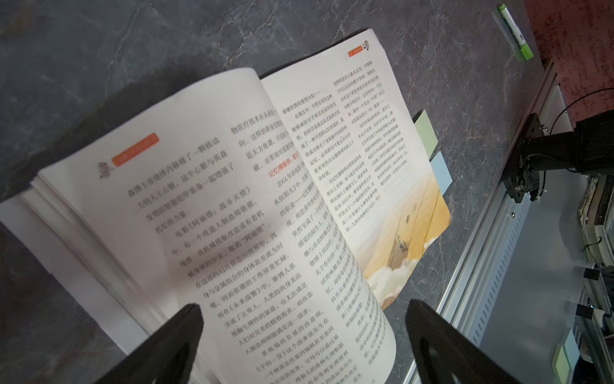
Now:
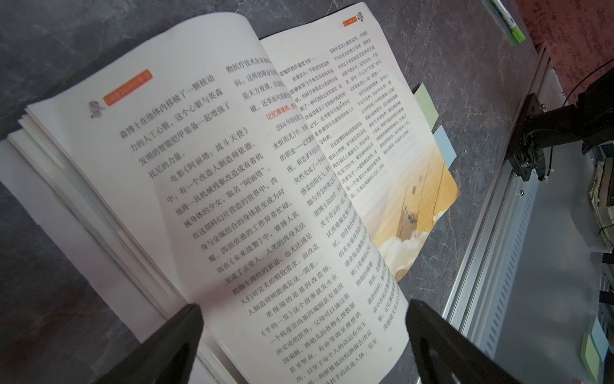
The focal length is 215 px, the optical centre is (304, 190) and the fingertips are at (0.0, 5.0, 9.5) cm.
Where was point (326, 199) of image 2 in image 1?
[322, 249]
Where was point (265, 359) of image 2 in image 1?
out of view
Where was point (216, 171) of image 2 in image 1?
[218, 227]
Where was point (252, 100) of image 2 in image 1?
[255, 160]
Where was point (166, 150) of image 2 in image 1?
[171, 208]
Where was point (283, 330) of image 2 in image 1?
[276, 367]
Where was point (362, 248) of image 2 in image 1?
[353, 290]
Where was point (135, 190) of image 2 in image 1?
[141, 243]
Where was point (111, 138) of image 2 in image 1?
[119, 196]
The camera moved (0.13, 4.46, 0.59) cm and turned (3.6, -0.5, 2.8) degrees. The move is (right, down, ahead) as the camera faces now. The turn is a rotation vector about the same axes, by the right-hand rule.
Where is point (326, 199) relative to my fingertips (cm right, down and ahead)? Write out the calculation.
Same point in image 1: (322, 249)
Lens distortion: small
With the camera's turn undone = (322, 249) rotated by (-3.6, 0.5, -2.8) degrees = (328, 263)
Shift in y = 263 - 199 = 64 px
Pixels from centre = 263 - 190 = 73 px
Depth = (focal length * move down - pixels from centre * move ahead) / shift = (215 * 4.46 - 73 * 0.59) / 64 = (958.9 - 43.07) / 64 = 915.83 / 64 = 14.3 cm
Right of the camera = (x - centre x) * depth / focal length = (326 - 304) * 14.3 / 215 = 1.5 cm
Down from the camera = (y - centre y) * depth / focal length = (199 - 190) * 14.3 / 215 = 0.6 cm
From the fingertips = (right, down, depth) - fingertips = (1.5, 0.6, 14.3) - (0.0, 5.0, 9.5) = (1.5, -4.4, 4.8) cm
Would closing now pinch that exact spot? no
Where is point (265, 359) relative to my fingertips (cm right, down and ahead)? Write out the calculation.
Same point in image 1: out of view, so can't triangulate
Estimated depth: about 15.1 cm
Right of the camera: about -2.7 cm
Down from the camera: about 11.2 cm
From the fingertips = (right, down, depth) - fingertips = (-2.7, 11.2, 15.1) - (0.0, 5.0, 9.5) = (-2.7, 6.2, 5.6) cm
Would closing now pinch that exact spot? no
